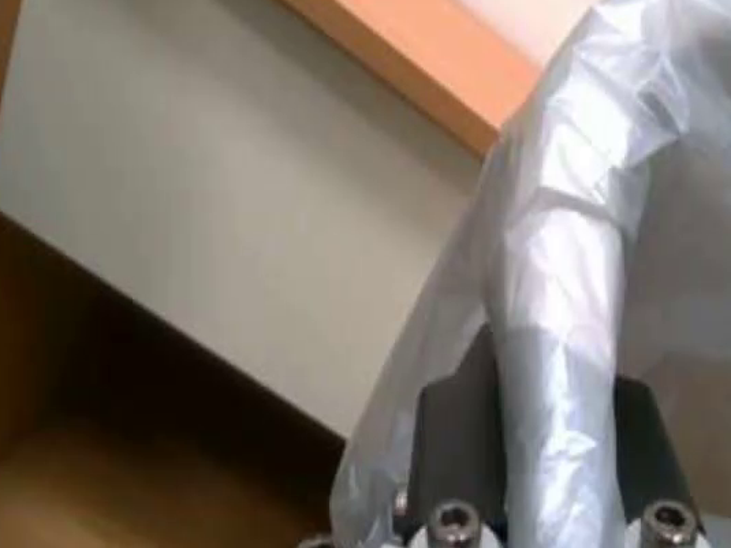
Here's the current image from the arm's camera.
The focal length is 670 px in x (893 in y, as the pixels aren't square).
The distance from the camera to the spot at (383, 312) comes out to 35.2 cm.
Depth comparison of the spot at (209, 338) and the spot at (395, 110): the farther is the spot at (209, 338).
From the lens, the spot at (183, 73) is about 33.5 cm away.
The actual distance between the spot at (395, 110) and the spot at (92, 56) is close to 14.4 cm.
